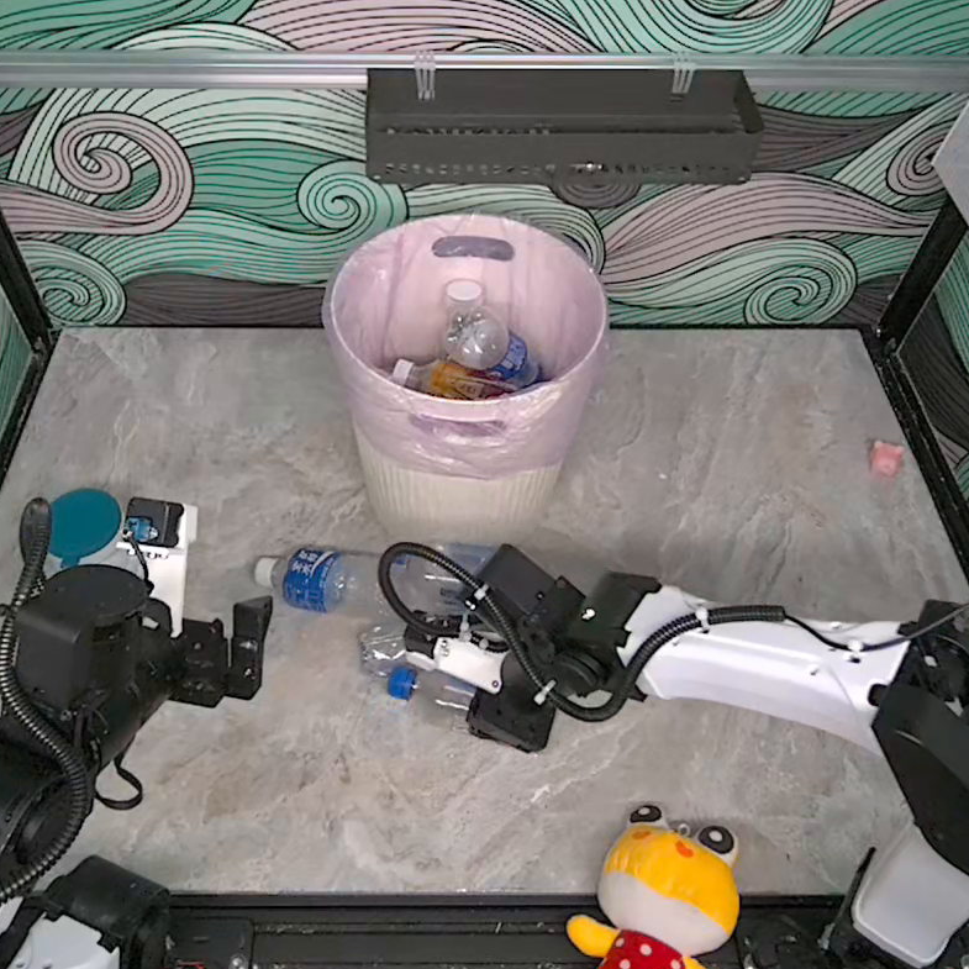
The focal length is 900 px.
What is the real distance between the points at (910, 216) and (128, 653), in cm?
106.8
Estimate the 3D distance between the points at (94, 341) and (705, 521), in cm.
83.1
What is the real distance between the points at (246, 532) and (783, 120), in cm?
78.1
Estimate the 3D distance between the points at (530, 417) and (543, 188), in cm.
45.4
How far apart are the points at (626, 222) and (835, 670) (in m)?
0.76
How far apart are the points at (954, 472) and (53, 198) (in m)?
1.19
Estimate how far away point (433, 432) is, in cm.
78.1
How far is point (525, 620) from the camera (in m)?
0.68
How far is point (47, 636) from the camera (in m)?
0.49
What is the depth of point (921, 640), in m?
0.49
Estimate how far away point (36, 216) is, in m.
1.13
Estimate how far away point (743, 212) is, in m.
1.14
